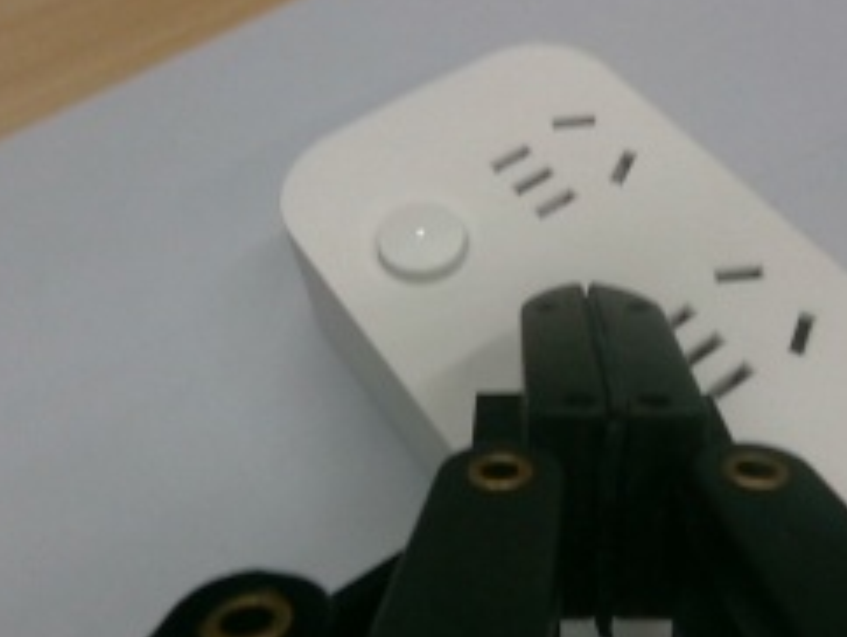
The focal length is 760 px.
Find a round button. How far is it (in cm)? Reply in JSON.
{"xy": [421, 243], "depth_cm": 12.3}
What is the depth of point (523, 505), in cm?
7.0
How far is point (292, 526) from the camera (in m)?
0.133
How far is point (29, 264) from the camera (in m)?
0.160
